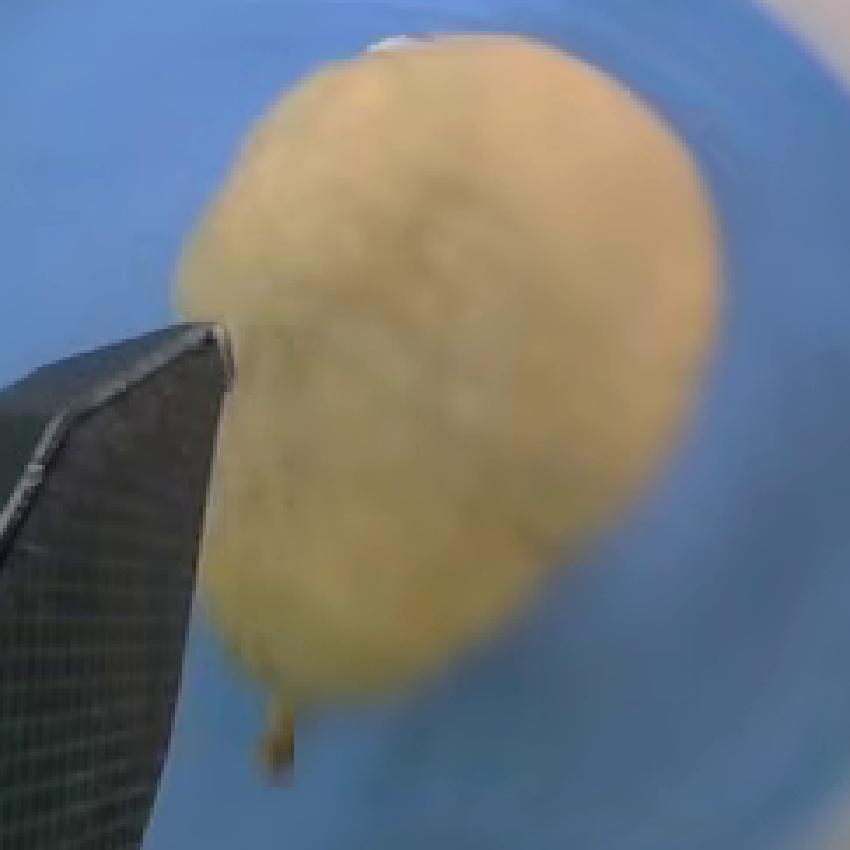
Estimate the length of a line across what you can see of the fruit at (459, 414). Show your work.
Actual span ≈ 7.9 cm
Edges: (426, 41), (479, 640)
Apparent span = √((479 - 426)² + (640 - 41)²) = 601 px
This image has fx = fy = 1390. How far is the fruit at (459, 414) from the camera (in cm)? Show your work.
Depth = focal length · actual span / apparent span = 1390 · 7.9 / 601 = 18.3 cm
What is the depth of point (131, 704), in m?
0.079
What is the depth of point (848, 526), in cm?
19.3
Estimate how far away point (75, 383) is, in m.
0.083
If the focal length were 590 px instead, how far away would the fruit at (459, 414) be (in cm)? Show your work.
Depth = focal length · actual span / apparent span = 590 · 7.9 / 601 = 7.8 cm
